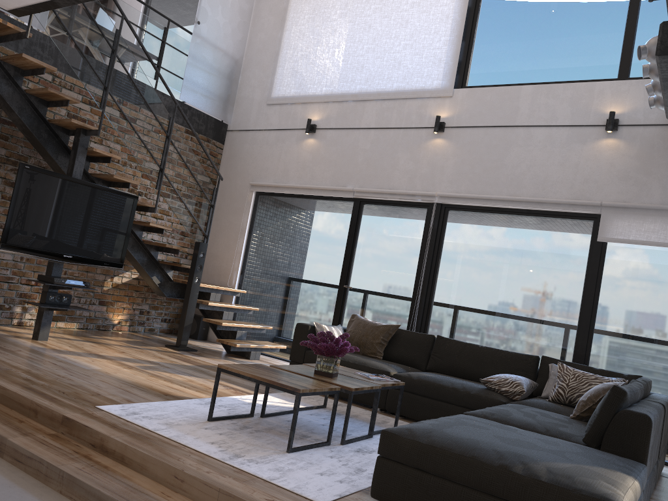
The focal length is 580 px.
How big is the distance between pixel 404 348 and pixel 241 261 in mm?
2875

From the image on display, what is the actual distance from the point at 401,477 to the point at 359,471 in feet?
1.89

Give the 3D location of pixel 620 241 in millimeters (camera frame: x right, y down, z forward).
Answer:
(2531, -157, 5117)

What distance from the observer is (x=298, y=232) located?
7170mm

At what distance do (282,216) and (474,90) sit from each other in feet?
9.10

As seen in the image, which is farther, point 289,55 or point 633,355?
point 289,55

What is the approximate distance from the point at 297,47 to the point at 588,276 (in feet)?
15.1

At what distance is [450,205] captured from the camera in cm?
611

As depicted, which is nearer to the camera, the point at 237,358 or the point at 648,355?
the point at 648,355

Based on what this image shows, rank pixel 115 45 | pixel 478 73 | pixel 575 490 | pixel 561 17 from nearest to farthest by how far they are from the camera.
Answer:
1. pixel 575 490
2. pixel 115 45
3. pixel 561 17
4. pixel 478 73

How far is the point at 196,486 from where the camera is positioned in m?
2.54

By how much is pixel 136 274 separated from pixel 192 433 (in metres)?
4.27

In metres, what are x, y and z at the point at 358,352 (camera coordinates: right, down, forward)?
(0.24, 0.90, 5.58)

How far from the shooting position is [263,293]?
732 cm

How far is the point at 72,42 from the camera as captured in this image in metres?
5.07

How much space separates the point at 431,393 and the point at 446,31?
403cm

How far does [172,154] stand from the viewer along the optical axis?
6.10 metres

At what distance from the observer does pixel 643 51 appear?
3.22 m

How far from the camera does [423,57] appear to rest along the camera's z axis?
21.3 feet

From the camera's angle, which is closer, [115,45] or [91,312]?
[115,45]

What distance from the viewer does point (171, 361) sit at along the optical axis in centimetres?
550

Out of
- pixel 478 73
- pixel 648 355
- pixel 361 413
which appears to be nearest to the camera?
pixel 361 413

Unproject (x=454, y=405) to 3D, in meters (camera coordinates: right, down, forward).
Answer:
(0.93, 1.13, 4.48)
